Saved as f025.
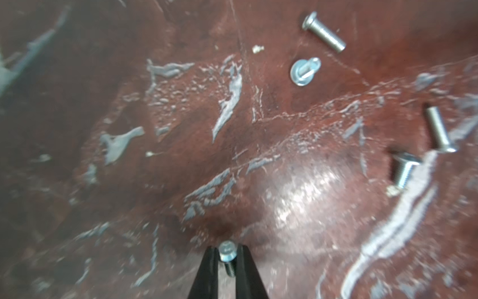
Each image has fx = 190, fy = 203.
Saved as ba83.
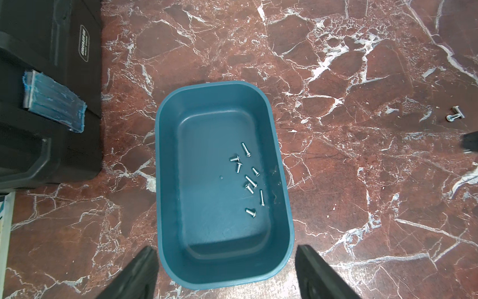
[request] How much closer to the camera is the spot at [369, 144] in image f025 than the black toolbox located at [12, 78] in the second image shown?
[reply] 7.0 centimetres
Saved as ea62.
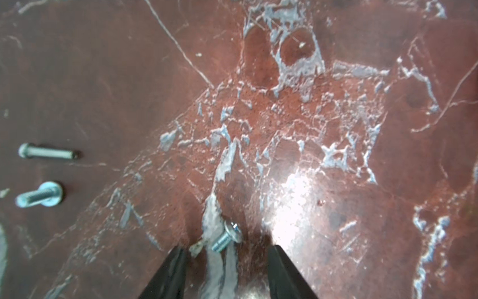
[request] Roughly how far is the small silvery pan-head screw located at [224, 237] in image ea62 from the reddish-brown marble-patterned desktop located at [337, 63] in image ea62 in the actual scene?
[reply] about 10.6 centimetres
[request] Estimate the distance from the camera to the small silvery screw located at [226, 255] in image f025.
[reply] about 10.3 centimetres
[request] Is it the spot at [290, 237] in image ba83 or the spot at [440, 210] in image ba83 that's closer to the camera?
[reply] the spot at [290, 237] in image ba83
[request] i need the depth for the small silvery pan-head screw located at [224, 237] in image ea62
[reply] about 10.0 centimetres
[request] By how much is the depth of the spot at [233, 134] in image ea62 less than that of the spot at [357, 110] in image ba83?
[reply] 25.4 centimetres
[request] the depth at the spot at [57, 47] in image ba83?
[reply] about 22.6 centimetres
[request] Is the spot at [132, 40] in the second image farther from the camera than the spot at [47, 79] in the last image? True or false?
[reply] true
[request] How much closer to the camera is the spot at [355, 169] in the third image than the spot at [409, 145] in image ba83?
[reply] 23.8 centimetres
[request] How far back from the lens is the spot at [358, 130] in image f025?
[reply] about 10.4 centimetres
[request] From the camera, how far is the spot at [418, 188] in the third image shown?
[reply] about 11.1 centimetres
